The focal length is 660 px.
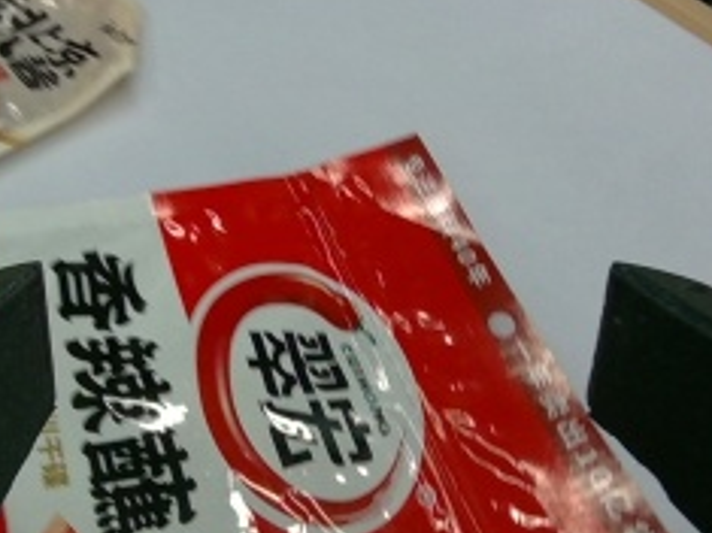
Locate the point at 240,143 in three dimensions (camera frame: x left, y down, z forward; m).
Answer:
(0.043, -0.046, 0.240)

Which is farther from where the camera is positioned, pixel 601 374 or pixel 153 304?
pixel 153 304

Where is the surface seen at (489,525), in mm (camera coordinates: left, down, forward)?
(-34, 69, 182)

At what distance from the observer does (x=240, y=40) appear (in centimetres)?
27.1

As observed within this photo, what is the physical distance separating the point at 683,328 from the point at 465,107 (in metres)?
0.217

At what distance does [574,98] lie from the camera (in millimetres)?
317

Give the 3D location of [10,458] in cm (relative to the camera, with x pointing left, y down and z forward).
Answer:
(4.3, 2.4, 7.7)

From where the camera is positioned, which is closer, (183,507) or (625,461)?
(183,507)

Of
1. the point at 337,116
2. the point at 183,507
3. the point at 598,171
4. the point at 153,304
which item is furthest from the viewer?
the point at 598,171

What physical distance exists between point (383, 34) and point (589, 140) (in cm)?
10.2

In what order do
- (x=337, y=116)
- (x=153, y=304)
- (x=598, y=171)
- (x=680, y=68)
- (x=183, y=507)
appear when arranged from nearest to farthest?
(x=183, y=507) → (x=153, y=304) → (x=337, y=116) → (x=598, y=171) → (x=680, y=68)

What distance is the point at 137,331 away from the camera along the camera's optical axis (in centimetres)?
18.3

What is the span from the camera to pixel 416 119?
27.6 centimetres

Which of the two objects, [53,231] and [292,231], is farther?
[292,231]

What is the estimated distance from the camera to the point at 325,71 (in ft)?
0.906

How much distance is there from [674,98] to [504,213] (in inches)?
5.49

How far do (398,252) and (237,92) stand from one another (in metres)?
0.093

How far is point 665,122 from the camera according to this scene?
32.7 cm

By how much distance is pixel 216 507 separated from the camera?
165 millimetres

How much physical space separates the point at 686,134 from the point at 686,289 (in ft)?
0.867

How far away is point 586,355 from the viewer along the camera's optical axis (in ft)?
0.777

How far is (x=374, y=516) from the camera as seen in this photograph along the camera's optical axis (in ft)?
0.580

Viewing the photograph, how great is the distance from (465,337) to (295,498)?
7.3 cm
